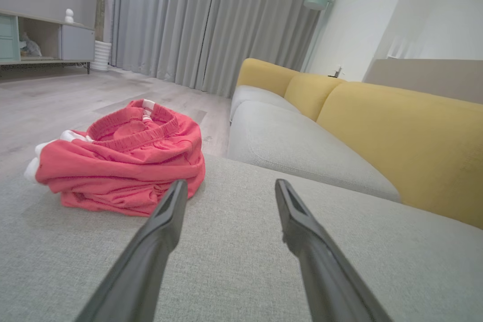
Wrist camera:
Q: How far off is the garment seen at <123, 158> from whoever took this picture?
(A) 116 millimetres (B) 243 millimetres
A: (B) 243 millimetres
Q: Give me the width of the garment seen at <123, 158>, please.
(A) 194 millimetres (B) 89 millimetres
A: (A) 194 millimetres
